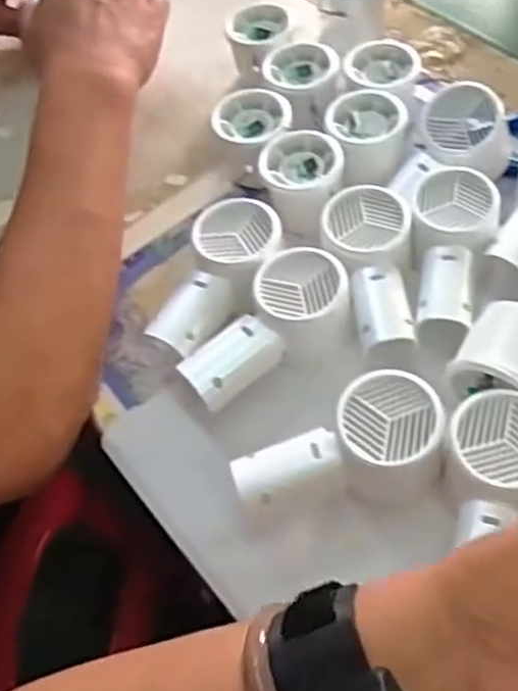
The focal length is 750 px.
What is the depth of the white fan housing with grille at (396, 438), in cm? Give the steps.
Opposite edges: (389, 369), (389, 507)
True size ≈ 7.4 cm
Size in the image = 507 - 369 = 138 px
Depth = focal length · true size / size in the image = 750 · 7.4 / 138 = 40.2 cm
